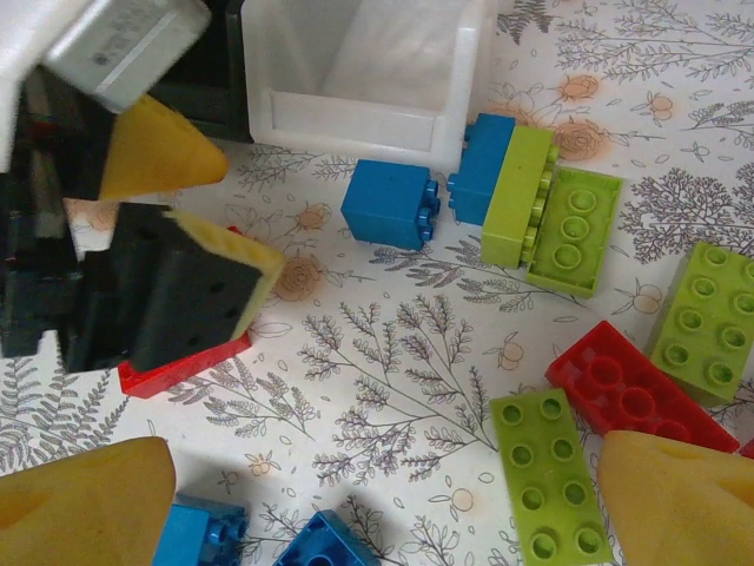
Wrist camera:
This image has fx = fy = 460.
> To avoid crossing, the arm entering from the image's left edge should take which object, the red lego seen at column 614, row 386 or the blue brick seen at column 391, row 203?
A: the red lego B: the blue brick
B
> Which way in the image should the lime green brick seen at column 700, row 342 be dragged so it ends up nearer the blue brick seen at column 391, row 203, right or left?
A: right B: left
B
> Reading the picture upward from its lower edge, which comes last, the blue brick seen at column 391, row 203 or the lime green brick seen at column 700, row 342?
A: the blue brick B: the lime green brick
A
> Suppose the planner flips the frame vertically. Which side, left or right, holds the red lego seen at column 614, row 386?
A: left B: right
B
